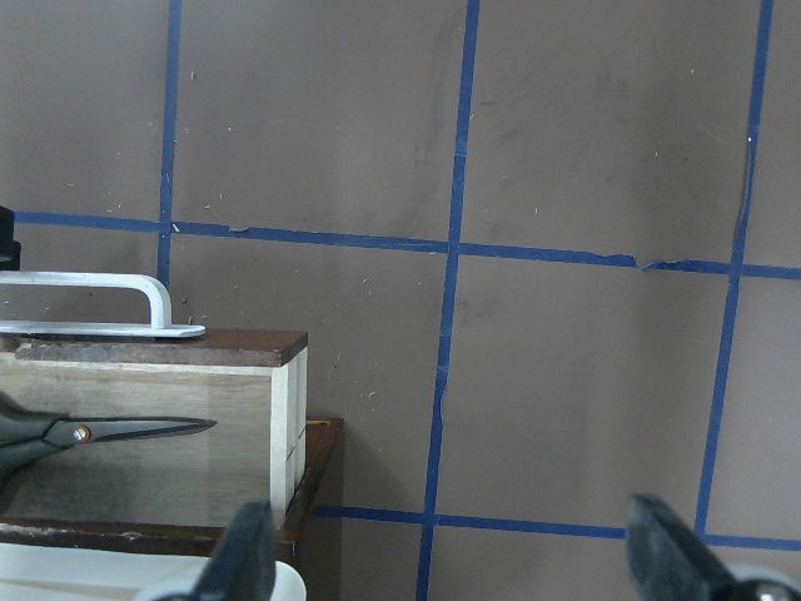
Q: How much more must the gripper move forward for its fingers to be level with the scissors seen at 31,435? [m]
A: 0.20m.
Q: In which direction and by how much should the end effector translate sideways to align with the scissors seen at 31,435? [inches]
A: 10in to the left.
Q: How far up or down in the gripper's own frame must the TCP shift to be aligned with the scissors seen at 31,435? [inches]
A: 2in down.
